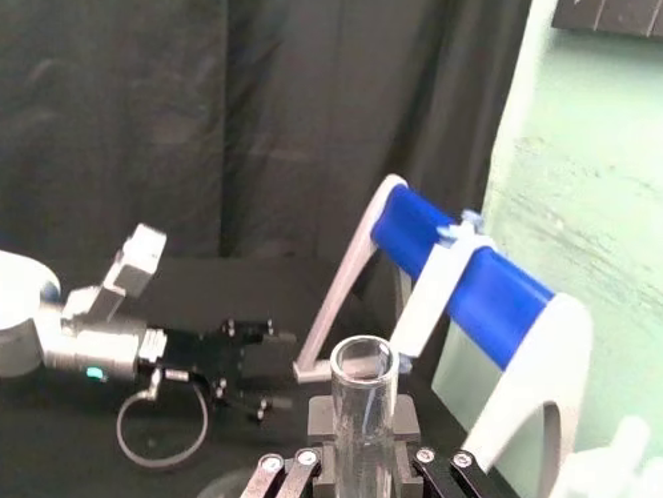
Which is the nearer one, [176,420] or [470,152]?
[176,420]

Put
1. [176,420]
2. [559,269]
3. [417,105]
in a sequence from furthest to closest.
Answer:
[417,105]
[559,269]
[176,420]

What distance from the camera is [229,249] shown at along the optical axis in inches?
38.05

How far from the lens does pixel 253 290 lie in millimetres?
865

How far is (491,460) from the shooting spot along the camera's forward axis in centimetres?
39.1

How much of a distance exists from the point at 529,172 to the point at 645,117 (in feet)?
0.719

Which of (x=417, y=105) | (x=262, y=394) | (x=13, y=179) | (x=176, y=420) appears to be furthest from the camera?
(x=417, y=105)

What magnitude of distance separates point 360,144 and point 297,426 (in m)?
0.521

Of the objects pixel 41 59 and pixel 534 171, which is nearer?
pixel 41 59

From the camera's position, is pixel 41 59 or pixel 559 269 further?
pixel 559 269

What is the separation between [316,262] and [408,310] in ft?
1.767

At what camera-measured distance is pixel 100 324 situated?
1.545ft

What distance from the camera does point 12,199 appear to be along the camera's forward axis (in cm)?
78.7

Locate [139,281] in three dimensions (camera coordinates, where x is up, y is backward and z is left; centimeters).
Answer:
(-2.5, -39.8, 14.7)

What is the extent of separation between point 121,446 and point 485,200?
30.31 inches

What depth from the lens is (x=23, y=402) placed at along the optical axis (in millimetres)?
556

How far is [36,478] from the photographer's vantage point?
1.563 ft

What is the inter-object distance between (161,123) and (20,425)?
472 mm

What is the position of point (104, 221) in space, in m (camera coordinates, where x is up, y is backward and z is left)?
(0.045, -0.852, 0.373)

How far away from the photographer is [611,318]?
773 millimetres

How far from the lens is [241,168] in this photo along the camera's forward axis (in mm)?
903

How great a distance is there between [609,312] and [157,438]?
64.4cm

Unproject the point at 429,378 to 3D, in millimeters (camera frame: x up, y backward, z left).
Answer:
(-292, -1185, -219)
